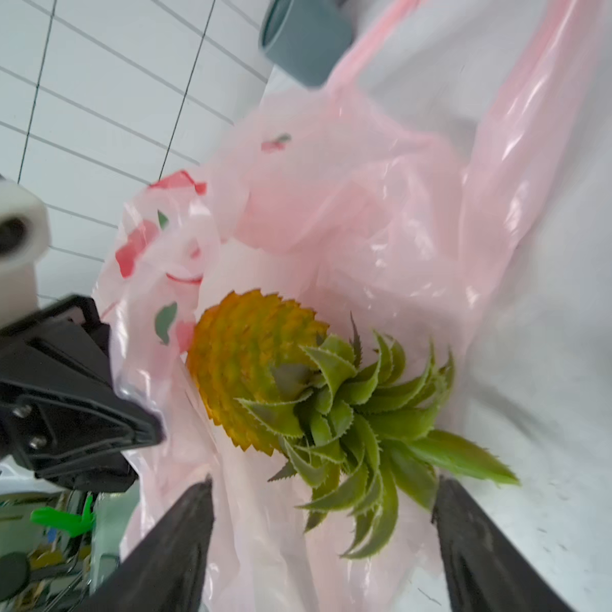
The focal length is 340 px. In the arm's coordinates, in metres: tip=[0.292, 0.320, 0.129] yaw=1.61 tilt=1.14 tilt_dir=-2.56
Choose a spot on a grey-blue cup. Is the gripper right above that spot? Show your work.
Grey-blue cup: at (306, 32)
Spot straight below the gripper: (497, 492)
Gap right in the image ≈ -0.077 m
Gap up in the image ≈ 0.365 m
Image right, in the arm's axes = (cos(yaw), sin(yaw)) = (cos(1.61), sin(1.61)) = (-0.039, 0.999)
Image up, in the arm's axes = (-sin(yaw), cos(yaw)) = (-0.999, -0.039)
Move = gap right · image right + gap up · image up = -0.077 · (-0.039, 0.999) + 0.365 · (-0.999, -0.039) = (-0.362, -0.091) m
Goal = tip + move = (0.292, 0.320) + (-0.362, -0.091) = (-0.070, 0.229) m
Distance to move = √((-0.362)² + (-0.091)²) = 0.373 m
Lined up (within 0.02 m)? 0.373 ≥ 0.02, so no
